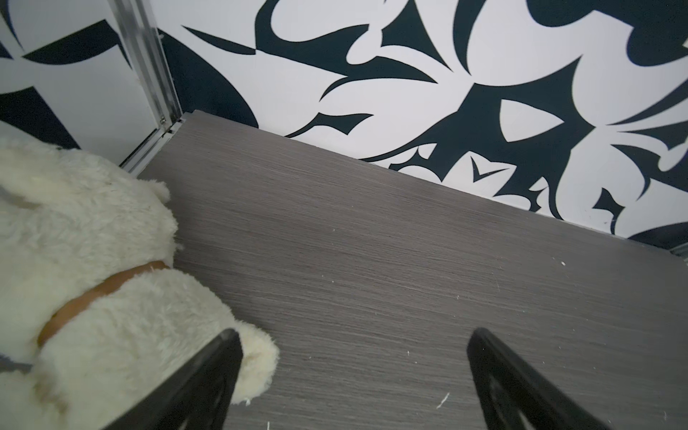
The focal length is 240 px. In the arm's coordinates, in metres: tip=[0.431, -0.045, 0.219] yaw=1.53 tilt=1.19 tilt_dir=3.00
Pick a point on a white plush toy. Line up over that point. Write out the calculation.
White plush toy: at (87, 221)
Spot straight below the gripper: (298, 395)
Offset right in the image ~ -0.188 m
Offset up in the image ~ 0.090 m
Image right, in the arm's axes = (cos(yaw), sin(yaw)) = (cos(1.53), sin(1.53)) = (0.041, 0.999)
Image up, in the arm's axes = (-sin(yaw), cos(yaw)) = (-0.999, 0.041)
Move = offset right * image right + offset up * image up = -0.188 * (0.041, 0.999) + 0.090 * (-0.999, 0.041) = (-0.098, -0.184) m
Target = tip + move = (0.431, -0.045) + (-0.098, -0.184) = (0.333, -0.229) m
Length of the move = sqrt((-0.098)**2 + (-0.184)**2) = 0.208 m
Lined up before moving (within 0.02 m)? 0.208 >= 0.02, so no
